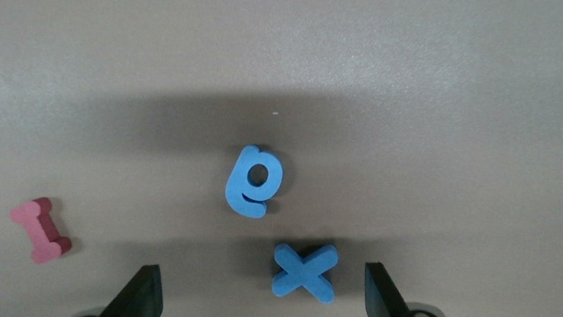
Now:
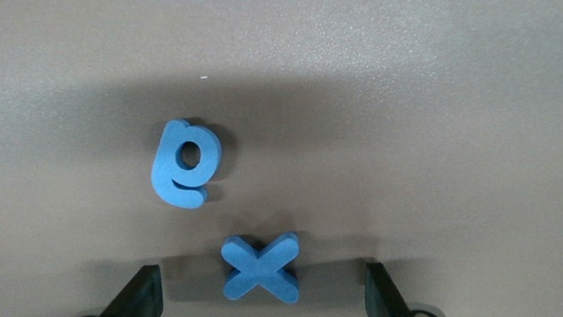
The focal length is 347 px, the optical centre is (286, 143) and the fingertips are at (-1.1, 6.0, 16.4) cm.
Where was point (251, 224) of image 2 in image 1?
[300, 234]
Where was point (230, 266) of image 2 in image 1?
[280, 267]
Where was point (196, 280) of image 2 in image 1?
[250, 276]
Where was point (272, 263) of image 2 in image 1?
[315, 269]
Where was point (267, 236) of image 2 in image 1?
[311, 245]
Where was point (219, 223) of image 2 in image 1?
[274, 231]
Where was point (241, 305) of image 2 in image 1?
[283, 301]
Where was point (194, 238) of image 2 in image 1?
[252, 241]
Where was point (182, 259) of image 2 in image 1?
[240, 257]
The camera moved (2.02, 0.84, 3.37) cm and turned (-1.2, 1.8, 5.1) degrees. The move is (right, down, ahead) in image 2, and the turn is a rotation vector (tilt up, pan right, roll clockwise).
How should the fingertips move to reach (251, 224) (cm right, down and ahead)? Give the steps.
In image 1: (300, 234)
Lens distortion: small
With the camera's turn undone = (300, 234) rotated by (1.2, -1.8, -5.1) degrees = (297, 225)
Disparity in x = 297 - 251 = 46 px
Pixels from centre = 297 - 286 = 11 px
Depth = (focal length * move right - pixels from centre * move ahead) / disparity = (347 * 2.02 - 11 * 3.37) / 46 = (700.94 - 37.07) / 46 = 663.87 / 46 = 14.4 cm
Right of the camera = (x - centre x) * depth / focal length = (251 - 286) * 14.4 / 347 = -1.5 cm
Down from the camera = (y - centre y) * depth / focal length = (224 - 143) * 14.4 / 347 = 3.4 cm
Offset = (right, down, depth) - fingertips = (-1.5, 3.4, 14.4) - (-1.1, 6.0, 16.4) = (-0.4, -2.6, -2.0) cm
Would the fingertips close on that exact spot? no
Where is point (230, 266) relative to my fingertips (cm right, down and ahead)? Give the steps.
In image 1: (280, 267)
Lens distortion: small
With the camera's turn undone = (280, 267) rotated by (1.2, -1.8, -5.1) degrees = (280, 259)
Disparity in x = 280 - 230 = 50 px
Pixels from centre = 280 - 286 = -6 px
Depth = (focal length * move right - pixels from centre * move ahead) / disparity = (347 * 2.02 - (-6) * 3.37) / 50 = (700.94 - (-20.22)) / 50 = 721.16 / 50 = 14.4 cm
Right of the camera = (x - centre x) * depth / focal length = (230 - 286) * 14.4 / 347 = -2.3 cm
Down from the camera = (y - centre y) * depth / focal length = (266 - 143) * 14.4 / 347 = 5.1 cm
Offset = (right, down, depth) - fingertips = (-2.3, 5.1, 14.4) - (-1.1, 6.0, 16.4) = (-1.2, -0.9, -2.0) cm
Would the fingertips close on that exact spot? maybe
